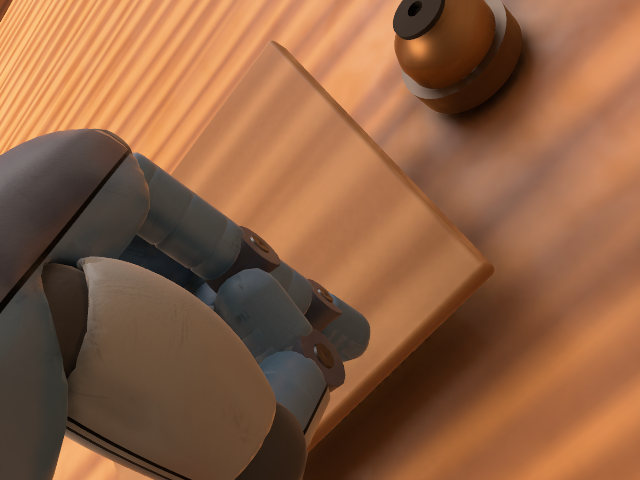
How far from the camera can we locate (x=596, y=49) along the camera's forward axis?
0.632ft

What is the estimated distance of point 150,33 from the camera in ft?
1.545

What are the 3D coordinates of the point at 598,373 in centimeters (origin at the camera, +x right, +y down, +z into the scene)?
(7.6, 3.6, 16.1)

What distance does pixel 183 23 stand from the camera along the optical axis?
0.432m

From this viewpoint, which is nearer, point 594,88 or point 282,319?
point 282,319

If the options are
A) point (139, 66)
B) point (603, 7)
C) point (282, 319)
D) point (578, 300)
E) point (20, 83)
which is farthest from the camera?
point (20, 83)

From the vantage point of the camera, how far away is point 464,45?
0.653ft

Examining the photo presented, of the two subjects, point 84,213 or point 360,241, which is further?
point 360,241

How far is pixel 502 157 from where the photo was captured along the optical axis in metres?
0.204

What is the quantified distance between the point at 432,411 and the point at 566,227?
72 mm

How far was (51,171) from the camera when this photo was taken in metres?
0.092

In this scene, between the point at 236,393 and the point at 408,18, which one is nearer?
the point at 236,393

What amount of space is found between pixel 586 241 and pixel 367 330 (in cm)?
7.5

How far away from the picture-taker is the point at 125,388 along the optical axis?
76mm

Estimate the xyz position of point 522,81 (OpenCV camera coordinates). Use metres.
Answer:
(0.072, -0.056, 0.209)

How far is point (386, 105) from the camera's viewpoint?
254 mm

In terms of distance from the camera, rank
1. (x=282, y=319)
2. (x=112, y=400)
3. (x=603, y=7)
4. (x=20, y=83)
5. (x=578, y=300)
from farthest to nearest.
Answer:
(x=20, y=83)
(x=603, y=7)
(x=578, y=300)
(x=282, y=319)
(x=112, y=400)

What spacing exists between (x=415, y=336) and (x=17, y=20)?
34.94 inches

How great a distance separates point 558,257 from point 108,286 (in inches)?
5.61

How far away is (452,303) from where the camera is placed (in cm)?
16.3

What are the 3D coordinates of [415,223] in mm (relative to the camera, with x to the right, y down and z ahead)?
(28, -5, 172)

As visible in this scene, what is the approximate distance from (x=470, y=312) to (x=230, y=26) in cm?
26.7

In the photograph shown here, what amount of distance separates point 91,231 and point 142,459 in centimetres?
3.4
